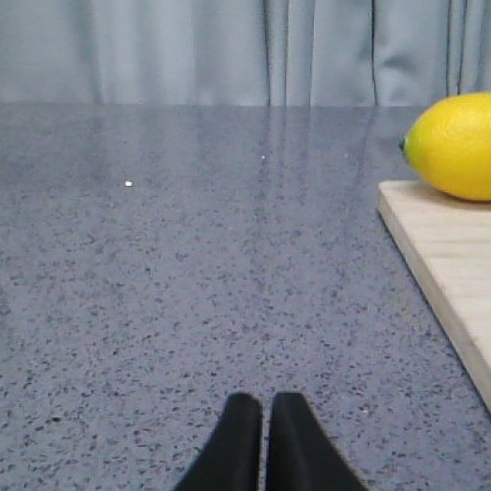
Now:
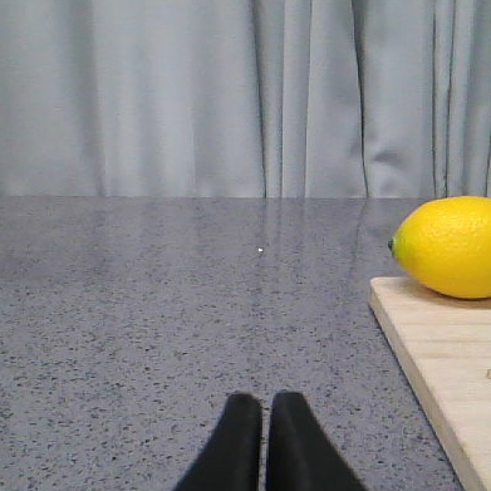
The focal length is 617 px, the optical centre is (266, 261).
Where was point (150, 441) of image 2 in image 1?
[151, 337]
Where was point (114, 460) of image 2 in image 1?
[115, 354]
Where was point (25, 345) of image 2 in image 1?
[22, 247]
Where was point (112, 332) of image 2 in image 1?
[111, 234]
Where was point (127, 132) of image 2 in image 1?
[123, 34]
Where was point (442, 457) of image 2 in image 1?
[451, 353]
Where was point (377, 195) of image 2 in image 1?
[386, 103]
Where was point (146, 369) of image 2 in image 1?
[146, 270]
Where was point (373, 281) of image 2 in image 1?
[382, 185]
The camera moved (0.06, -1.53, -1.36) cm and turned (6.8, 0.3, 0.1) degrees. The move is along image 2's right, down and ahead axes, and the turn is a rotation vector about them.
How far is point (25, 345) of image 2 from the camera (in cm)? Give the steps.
Match in image 1: (22, 247)
Lens distortion: small
Corrected for the turn = (22, 247) rotated by (-6.8, -0.3, -0.1) degrees = (17, 321)
Parallax in y = 321 - 345 = -24 px
Pixels from centre = 321 - 261 = 60 px
Depth = (focal length · move down - pixels from centre · move ahead) / parallax = (617 · (-1.53) - 60 · (-1.36)) / (-24) = (-944.01 - (-81.6)) / (-24) = -862.41 / (-24) = 35.9 cm
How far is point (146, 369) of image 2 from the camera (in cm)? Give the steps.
Match in image 1: (146, 270)
Lens distortion: small
Corrected for the turn = (146, 270) rotated by (-6.8, -0.3, -0.1) degrees = (142, 344)
Parallax in y = 344 - 369 = -25 px
Pixels from centre = 344 - 261 = 83 px
Depth = (focal length · move down - pixels from centre · move ahead) / parallax = (617 · (-1.53) - 83 · (-1.36)) / (-25) = (-944.01 - (-112.88)) / (-25) = -831.13 / (-25) = 33.2 cm
